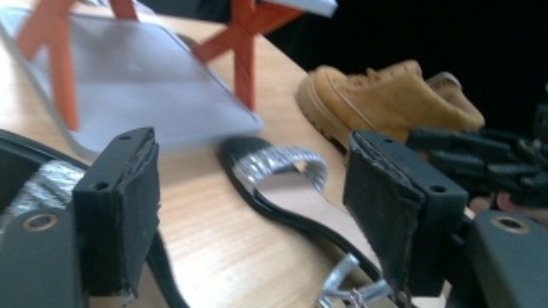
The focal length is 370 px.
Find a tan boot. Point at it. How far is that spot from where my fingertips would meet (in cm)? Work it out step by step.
Where the fingertips would meet: at (262, 168), depth ≈ 11.2 cm
Tan boot: at (387, 102), depth ≈ 43.1 cm
Ahead = object depth - fingertip depth = 43.1 - 11.2 = 31.9 cm
Right of the fingertips ≈ 17.5 cm
Down from the fingertips ≈ -7.1 cm
Distance = √(ahead² + right² + down²) = √(31.9² + 17.5² + (-7.1)²) = 37.1 cm
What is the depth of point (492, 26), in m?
1.054
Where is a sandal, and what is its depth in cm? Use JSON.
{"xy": [261, 181], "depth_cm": 36.2}
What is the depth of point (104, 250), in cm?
7.8
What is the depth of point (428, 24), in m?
1.199
